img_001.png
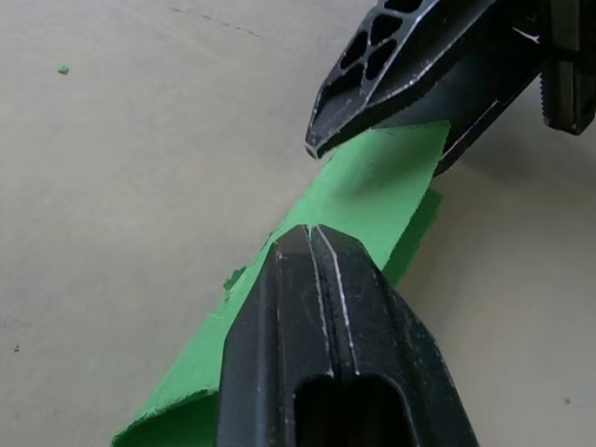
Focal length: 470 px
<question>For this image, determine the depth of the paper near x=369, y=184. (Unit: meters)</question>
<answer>~0.130 metres</answer>
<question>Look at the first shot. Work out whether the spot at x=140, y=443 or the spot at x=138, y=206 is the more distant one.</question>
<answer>the spot at x=138, y=206</answer>
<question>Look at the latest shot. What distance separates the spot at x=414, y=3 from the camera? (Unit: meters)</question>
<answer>~0.123 metres</answer>
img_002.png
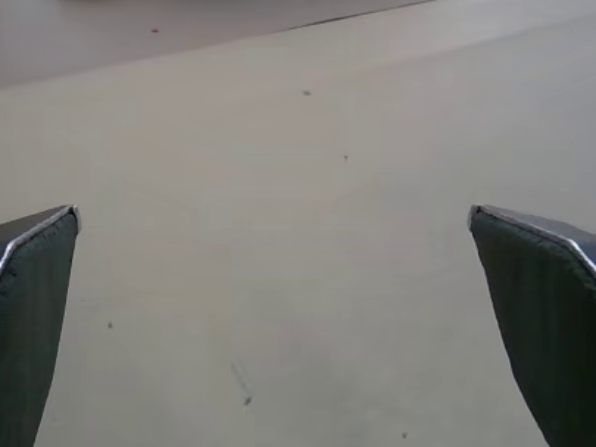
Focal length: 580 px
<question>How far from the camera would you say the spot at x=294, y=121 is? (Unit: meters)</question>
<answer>~0.251 metres</answer>
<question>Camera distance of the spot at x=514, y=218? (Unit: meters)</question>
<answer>~0.095 metres</answer>
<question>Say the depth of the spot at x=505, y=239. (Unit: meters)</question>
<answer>~0.096 metres</answer>
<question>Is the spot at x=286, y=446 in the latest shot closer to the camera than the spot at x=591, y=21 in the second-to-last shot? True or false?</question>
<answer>false</answer>
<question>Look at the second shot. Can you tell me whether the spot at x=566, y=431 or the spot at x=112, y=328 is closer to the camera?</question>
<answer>the spot at x=566, y=431</answer>
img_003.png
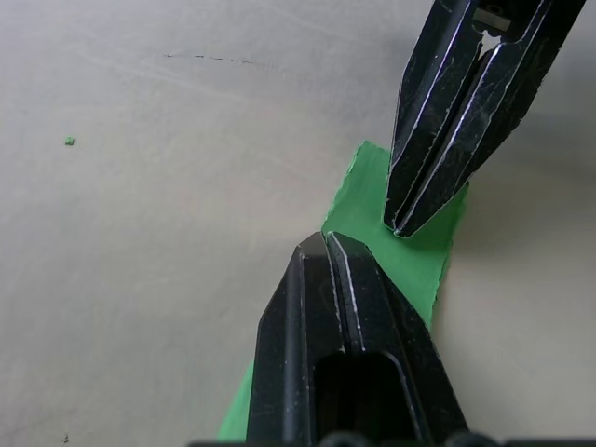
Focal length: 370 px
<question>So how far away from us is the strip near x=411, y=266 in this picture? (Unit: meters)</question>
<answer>~0.106 metres</answer>
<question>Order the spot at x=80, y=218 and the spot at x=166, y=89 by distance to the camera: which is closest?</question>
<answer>the spot at x=80, y=218</answer>
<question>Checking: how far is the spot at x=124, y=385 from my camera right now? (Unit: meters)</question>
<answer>~0.085 metres</answer>
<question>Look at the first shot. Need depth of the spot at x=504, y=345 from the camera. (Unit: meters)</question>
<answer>~0.134 metres</answer>
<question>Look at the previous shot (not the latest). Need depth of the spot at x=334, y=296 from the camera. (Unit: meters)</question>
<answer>~0.184 metres</answer>
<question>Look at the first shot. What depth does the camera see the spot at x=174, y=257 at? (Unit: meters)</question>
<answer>~0.123 metres</answer>
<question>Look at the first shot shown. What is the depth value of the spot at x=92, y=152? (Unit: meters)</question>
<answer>~0.131 metres</answer>
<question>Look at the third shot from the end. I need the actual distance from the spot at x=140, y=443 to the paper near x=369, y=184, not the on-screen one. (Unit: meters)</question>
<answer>~0.085 metres</answer>
